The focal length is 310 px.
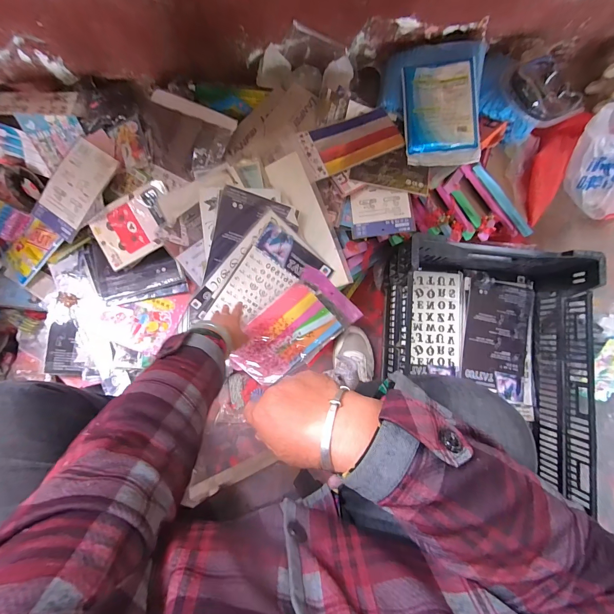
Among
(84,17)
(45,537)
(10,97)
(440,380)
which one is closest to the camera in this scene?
(45,537)

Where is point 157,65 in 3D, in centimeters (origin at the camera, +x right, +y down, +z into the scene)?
(-32.2, -51.9, 66.9)

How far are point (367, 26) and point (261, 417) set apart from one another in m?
0.81

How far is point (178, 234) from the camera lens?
641 mm

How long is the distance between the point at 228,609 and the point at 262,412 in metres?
0.12

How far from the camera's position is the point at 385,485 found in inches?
8.35

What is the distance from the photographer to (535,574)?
0.674ft

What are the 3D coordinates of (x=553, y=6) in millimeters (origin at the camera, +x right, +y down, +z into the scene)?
(552, -673, 696)

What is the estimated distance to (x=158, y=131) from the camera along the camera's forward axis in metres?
0.65

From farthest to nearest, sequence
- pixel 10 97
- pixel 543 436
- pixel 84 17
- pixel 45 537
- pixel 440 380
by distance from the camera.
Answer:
pixel 543 436 > pixel 10 97 > pixel 84 17 > pixel 440 380 > pixel 45 537

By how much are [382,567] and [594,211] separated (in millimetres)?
1052

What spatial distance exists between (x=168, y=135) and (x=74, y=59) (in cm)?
22.7

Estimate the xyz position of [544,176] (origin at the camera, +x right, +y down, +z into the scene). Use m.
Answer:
(0.583, -0.319, 0.763)

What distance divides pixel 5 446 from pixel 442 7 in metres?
1.01

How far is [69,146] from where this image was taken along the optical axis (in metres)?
0.66

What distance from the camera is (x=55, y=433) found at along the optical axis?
1.021 feet

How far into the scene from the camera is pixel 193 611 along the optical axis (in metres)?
0.16

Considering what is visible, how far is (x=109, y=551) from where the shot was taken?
0.18 meters

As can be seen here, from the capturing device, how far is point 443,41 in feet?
2.36

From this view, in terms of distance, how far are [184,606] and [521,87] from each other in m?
0.99

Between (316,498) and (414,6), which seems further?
(414,6)

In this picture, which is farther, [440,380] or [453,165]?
[453,165]

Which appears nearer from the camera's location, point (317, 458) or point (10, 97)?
point (317, 458)
